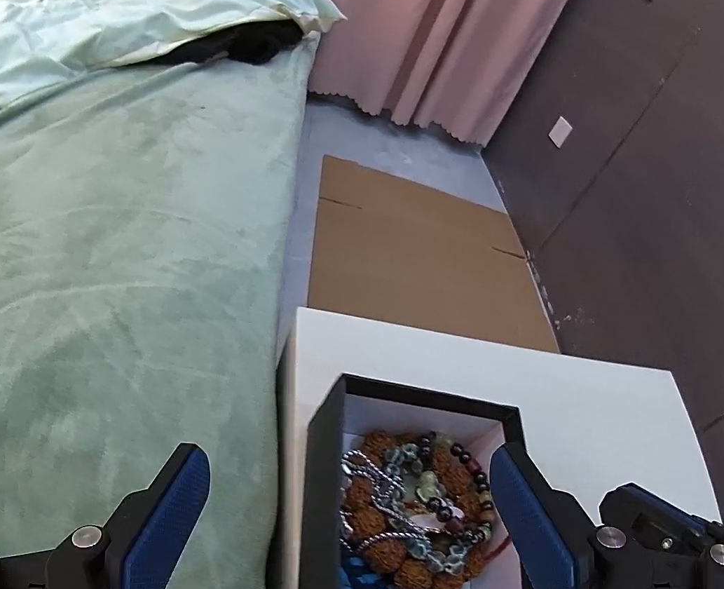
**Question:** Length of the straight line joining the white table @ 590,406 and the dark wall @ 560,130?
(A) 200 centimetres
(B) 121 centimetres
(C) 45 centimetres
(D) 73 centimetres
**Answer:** B

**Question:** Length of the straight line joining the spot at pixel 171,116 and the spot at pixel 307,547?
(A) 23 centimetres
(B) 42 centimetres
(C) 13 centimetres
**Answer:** B

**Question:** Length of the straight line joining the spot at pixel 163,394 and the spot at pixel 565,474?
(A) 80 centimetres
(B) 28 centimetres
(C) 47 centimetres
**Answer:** B

